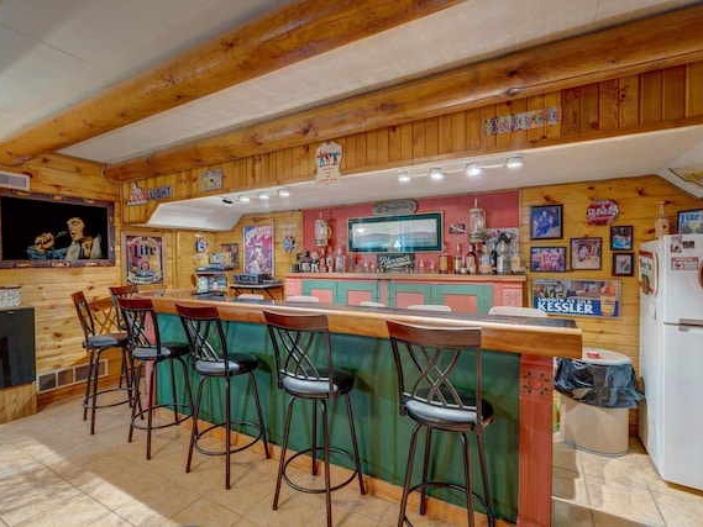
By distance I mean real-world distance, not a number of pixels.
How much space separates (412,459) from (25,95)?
11.5 feet

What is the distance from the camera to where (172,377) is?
3.11 meters

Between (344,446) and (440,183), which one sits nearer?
(344,446)

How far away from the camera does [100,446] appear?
2783 millimetres

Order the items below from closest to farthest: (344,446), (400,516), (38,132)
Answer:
(400,516) → (344,446) → (38,132)

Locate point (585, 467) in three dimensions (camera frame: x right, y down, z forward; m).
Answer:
(1.66, 1.45, 2.52)

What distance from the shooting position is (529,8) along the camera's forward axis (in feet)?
5.27

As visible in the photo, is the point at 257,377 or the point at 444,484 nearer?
the point at 444,484

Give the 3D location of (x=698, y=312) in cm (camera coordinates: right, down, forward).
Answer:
(215, 31, 221)

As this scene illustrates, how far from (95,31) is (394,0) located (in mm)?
1583

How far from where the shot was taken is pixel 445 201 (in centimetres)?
403

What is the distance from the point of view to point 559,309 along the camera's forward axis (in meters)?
3.35

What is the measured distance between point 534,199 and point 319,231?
8.45 feet

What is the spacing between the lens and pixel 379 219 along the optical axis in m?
4.46

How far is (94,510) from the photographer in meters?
2.07

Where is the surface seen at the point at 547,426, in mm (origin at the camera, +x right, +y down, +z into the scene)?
(949, 788, 1713)

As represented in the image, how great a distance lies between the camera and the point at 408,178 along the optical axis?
3008mm

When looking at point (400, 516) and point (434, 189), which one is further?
point (434, 189)

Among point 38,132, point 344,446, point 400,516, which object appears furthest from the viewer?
point 38,132

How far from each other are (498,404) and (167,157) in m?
3.68

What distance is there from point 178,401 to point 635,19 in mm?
4093

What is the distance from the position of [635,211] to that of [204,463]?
403 centimetres

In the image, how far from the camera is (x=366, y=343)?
221 cm
